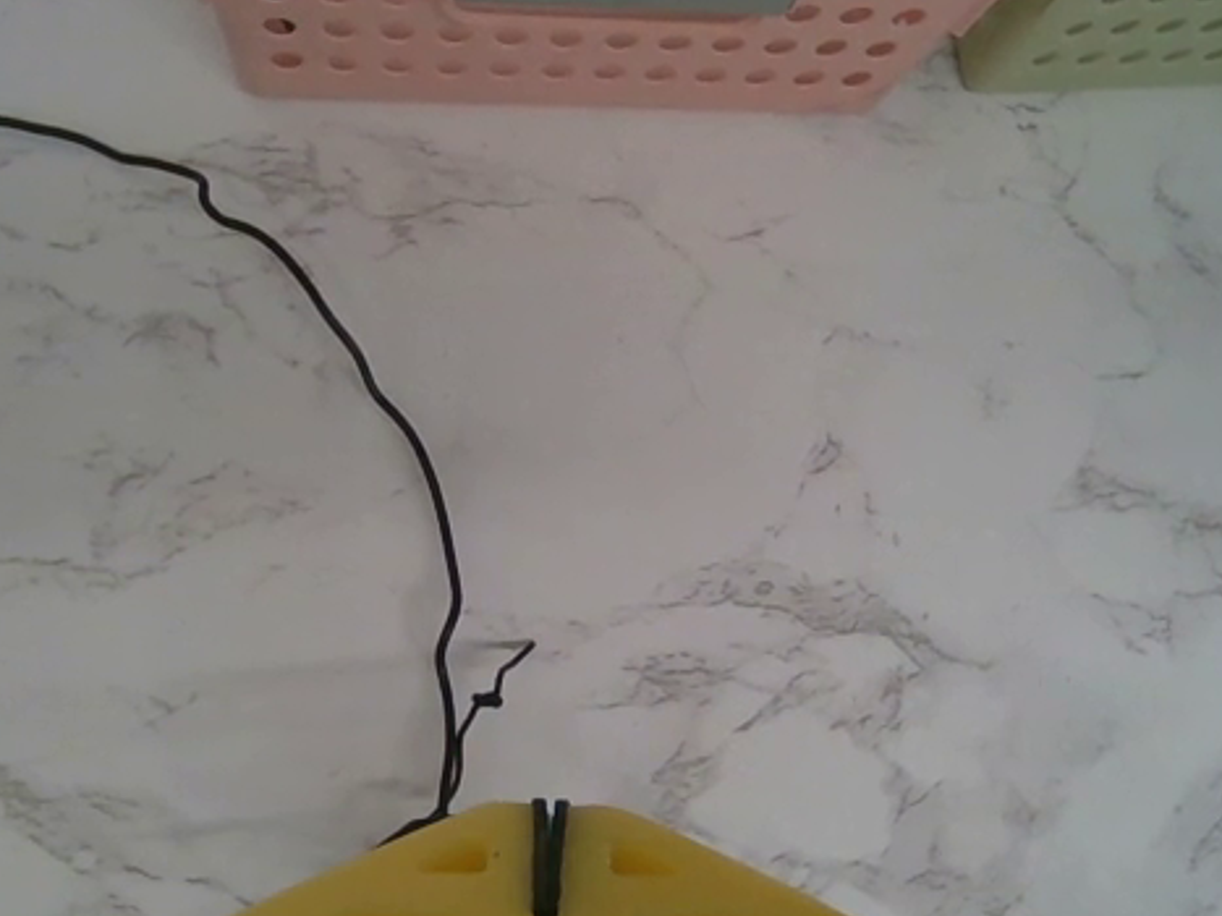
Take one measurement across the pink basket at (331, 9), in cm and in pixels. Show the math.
Physical size ≈ 19.3 cm
Opposite edges: (221, 18), (974, 18)
Size in pixels = 974 − 221 = 753 px
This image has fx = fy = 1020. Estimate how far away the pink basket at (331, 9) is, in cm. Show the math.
Distance = focal length × physical size / size in pixels = 1020 × 19.3 / 753 = 26.1 cm
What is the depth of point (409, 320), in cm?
29.0
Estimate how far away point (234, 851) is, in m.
0.264
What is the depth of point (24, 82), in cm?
28.4
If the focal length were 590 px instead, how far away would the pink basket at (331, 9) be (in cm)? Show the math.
Distance = focal length × physical size / size in pixels = 590 × 19.3 / 753 = 15.1 cm
